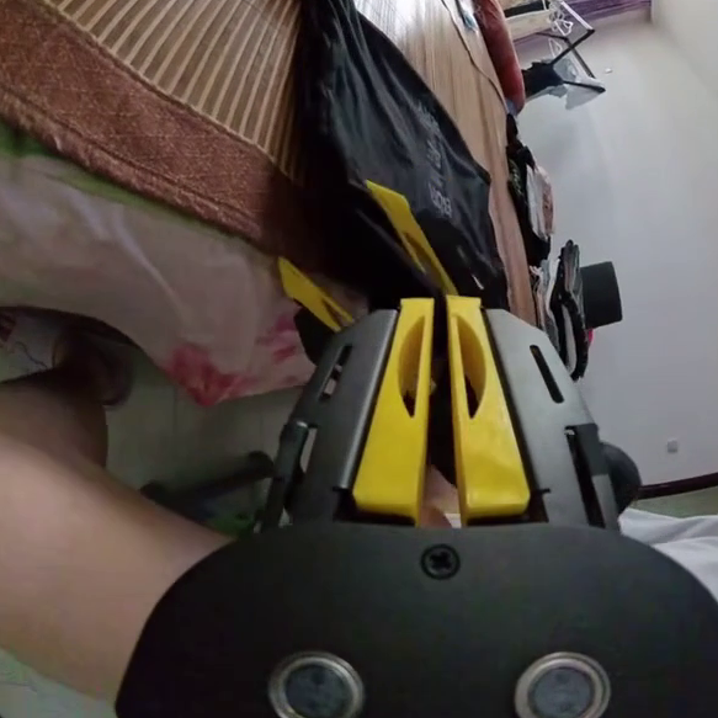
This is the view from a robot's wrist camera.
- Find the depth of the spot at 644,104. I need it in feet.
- Approx. 12.9 feet
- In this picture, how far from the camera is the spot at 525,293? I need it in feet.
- Approx. 5.8 feet
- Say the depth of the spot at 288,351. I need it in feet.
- Approx. 1.9 feet
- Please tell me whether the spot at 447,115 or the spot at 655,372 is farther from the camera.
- The spot at 655,372
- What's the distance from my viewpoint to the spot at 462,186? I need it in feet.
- Approx. 3.7 feet
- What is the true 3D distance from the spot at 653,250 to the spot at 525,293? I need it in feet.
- Approx. 16.3 feet
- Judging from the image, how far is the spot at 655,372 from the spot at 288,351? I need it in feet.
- Approx. 20.9 feet
